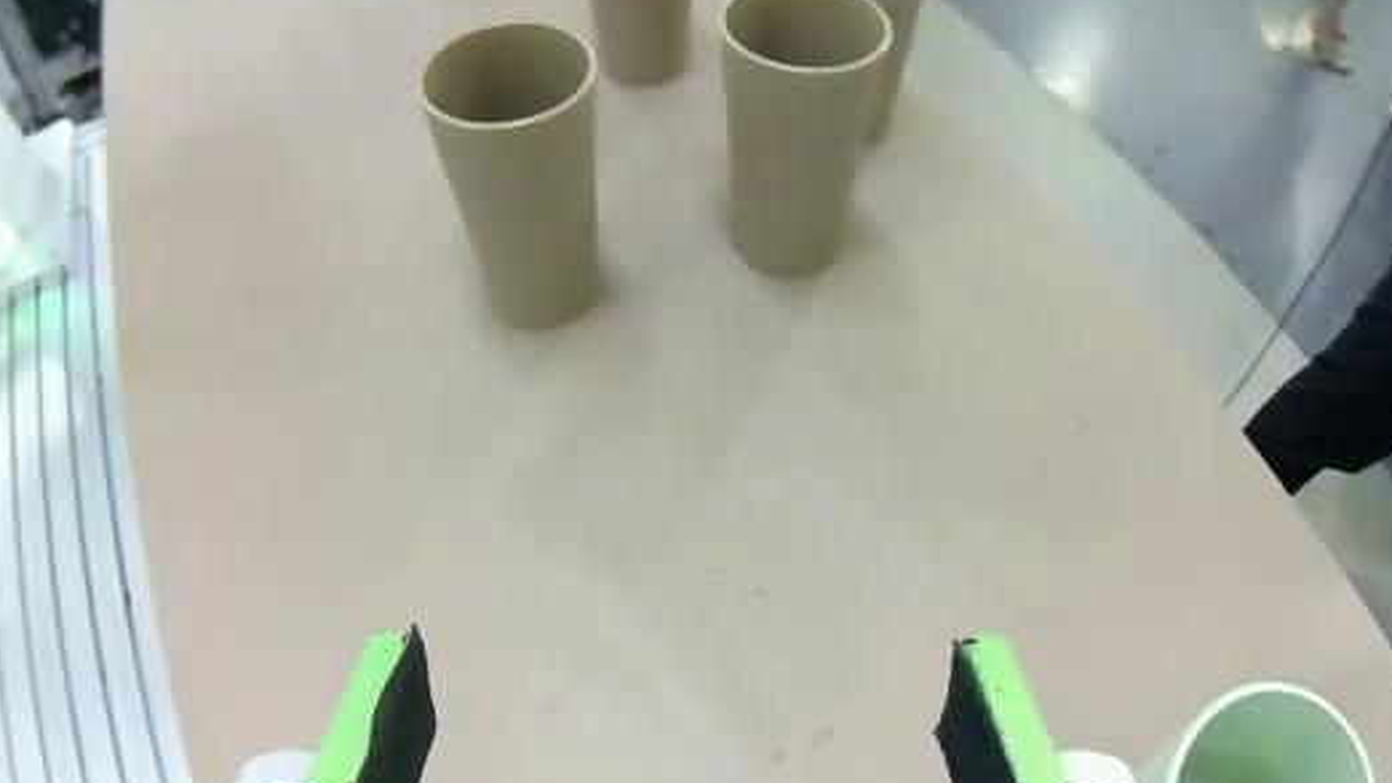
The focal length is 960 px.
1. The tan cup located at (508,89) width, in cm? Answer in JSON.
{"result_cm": 7.3}
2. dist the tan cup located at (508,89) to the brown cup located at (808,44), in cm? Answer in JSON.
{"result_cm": 16.7}
